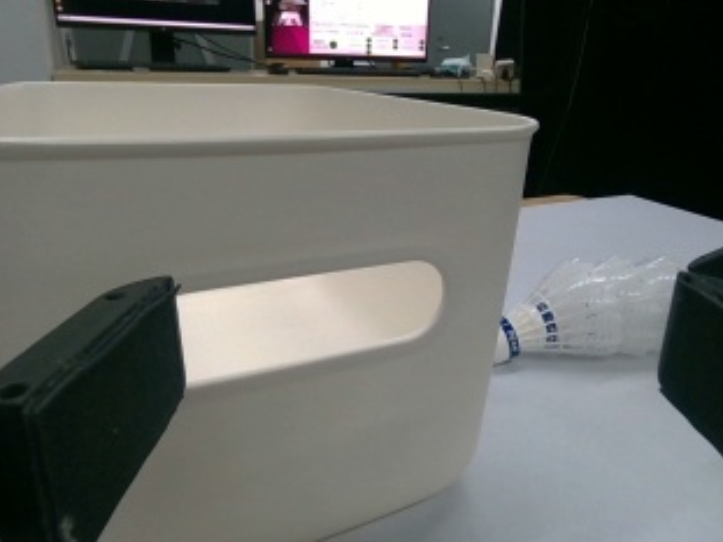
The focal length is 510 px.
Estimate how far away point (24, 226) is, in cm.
10.1
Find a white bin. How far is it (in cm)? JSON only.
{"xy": [75, 187], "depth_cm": 10.2}
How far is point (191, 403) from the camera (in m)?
0.131
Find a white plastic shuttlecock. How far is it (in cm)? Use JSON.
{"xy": [593, 310], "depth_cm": 29.2}
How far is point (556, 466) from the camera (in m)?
0.223
